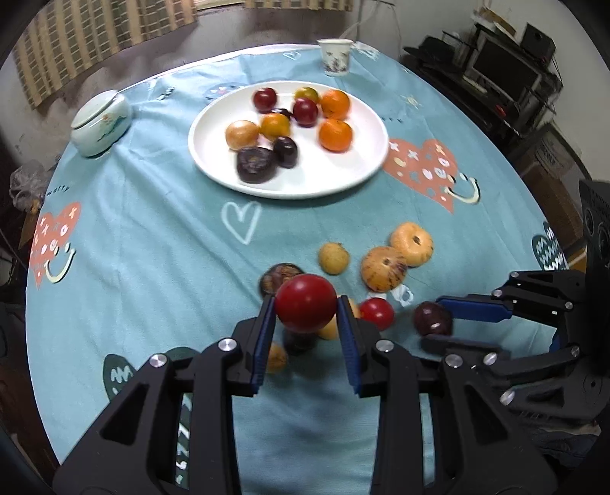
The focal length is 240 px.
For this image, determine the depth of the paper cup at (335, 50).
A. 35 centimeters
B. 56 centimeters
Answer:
A
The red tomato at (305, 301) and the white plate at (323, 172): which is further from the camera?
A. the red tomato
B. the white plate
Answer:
B
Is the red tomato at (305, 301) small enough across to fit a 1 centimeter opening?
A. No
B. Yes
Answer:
A
